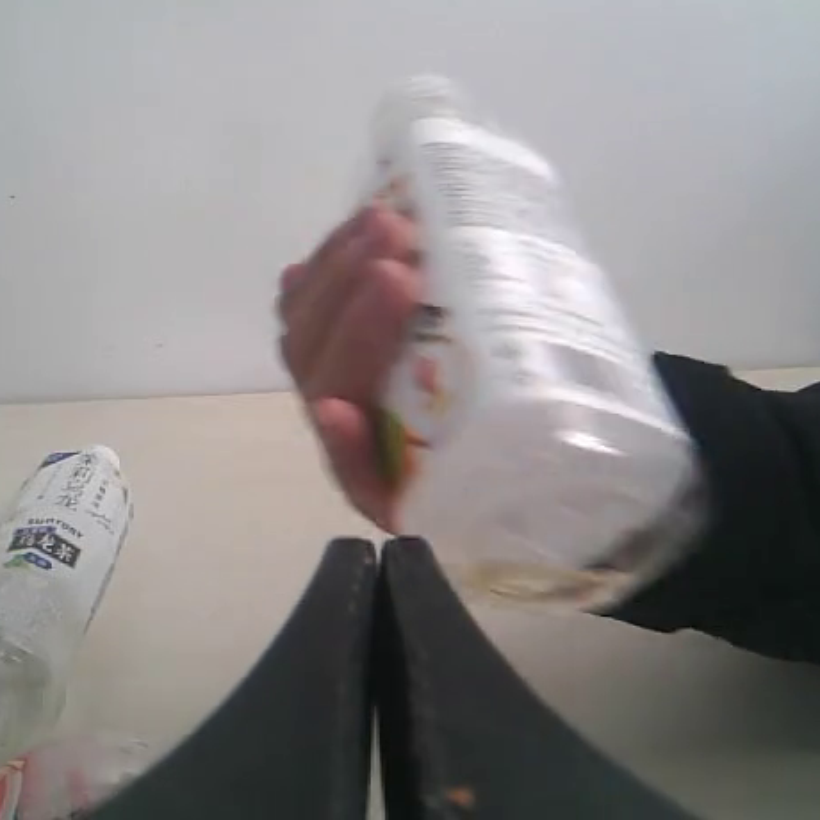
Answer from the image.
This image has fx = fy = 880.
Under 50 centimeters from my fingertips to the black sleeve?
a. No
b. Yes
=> b. Yes
